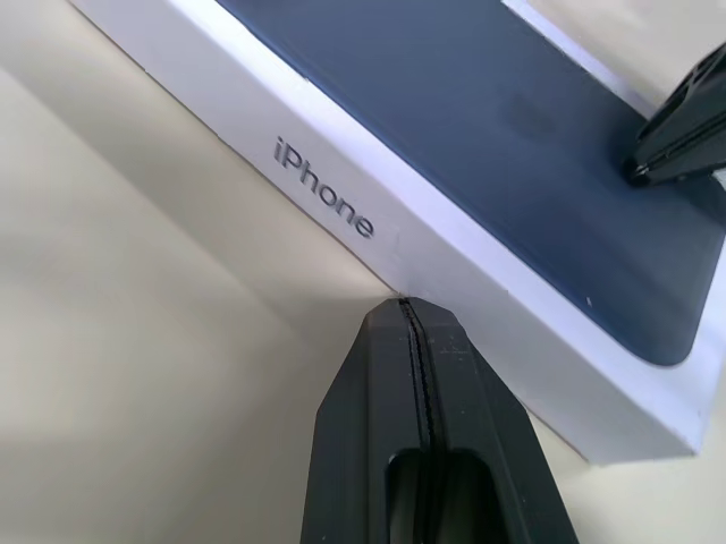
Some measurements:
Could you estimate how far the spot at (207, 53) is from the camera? 90 mm.
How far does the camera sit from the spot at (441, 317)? 86 mm.
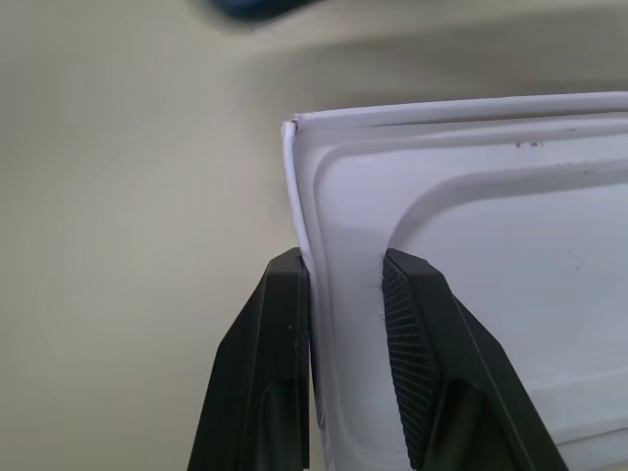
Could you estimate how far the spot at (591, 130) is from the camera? 114 mm.
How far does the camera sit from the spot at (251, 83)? 124 mm.
